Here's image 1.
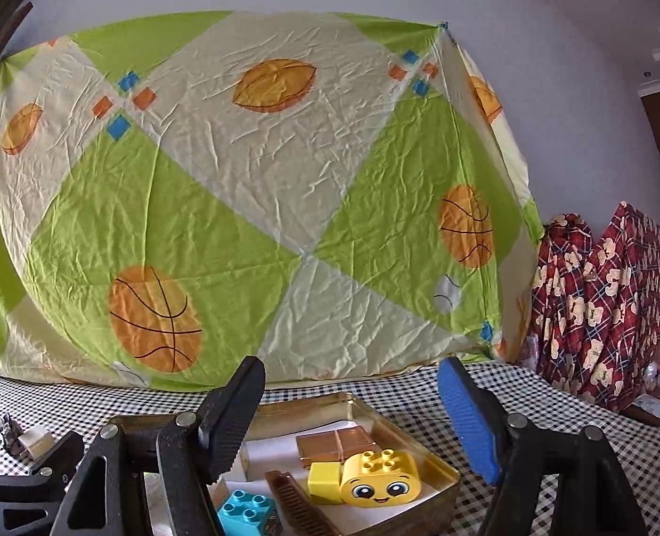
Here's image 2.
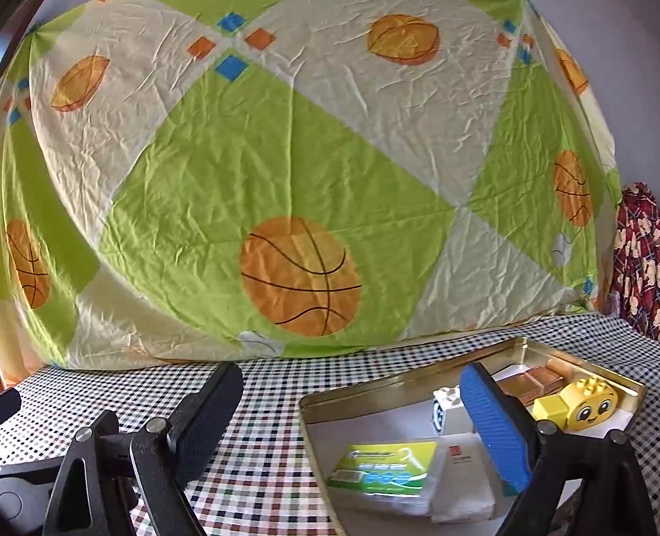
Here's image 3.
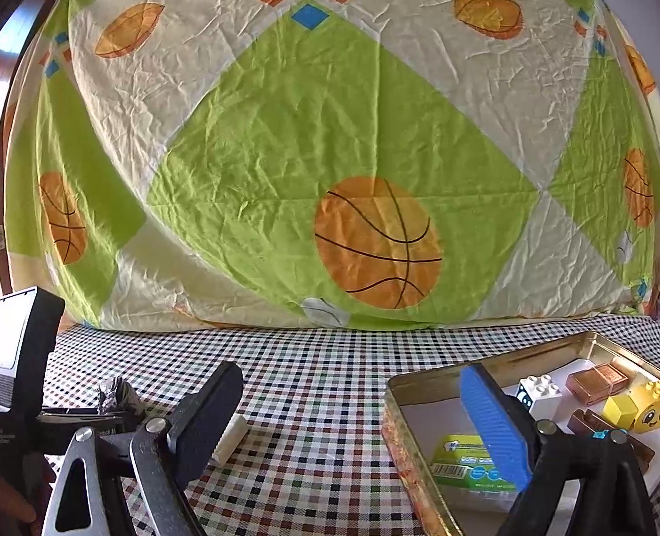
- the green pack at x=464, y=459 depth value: 0.133 m
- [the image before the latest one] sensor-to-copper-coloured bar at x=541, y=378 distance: 0.236 m
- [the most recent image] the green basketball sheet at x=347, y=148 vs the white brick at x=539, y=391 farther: the green basketball sheet
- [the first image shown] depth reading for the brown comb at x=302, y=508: 0.162 m
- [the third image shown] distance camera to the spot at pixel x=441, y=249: 0.339 m
